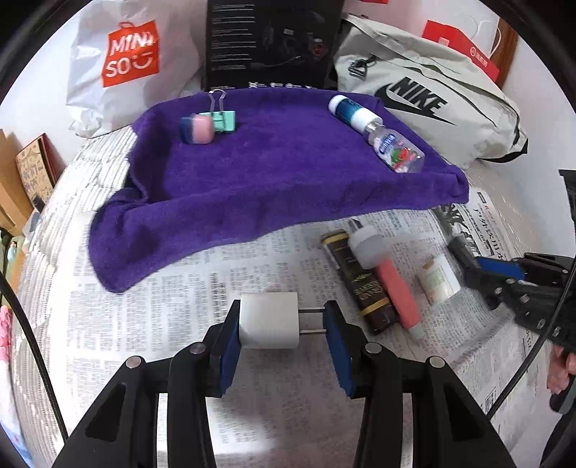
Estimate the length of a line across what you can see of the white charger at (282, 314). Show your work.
True span ≈ 2.7 cm
Opposite edges: (282, 292), (282, 349)
Span in pixels = 349 - 292 = 57 px
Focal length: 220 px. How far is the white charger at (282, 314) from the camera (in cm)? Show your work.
Depth = focal length × true span / span in pixels = 220 × 2.7 / 57 = 10.4 cm
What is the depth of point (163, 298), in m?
0.127
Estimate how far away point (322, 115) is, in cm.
27.4
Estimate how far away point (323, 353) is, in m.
0.120
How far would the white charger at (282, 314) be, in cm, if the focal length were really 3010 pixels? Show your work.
Depth = focal length × true span / span in pixels = 3010 × 2.7 / 57 = 142.6 cm
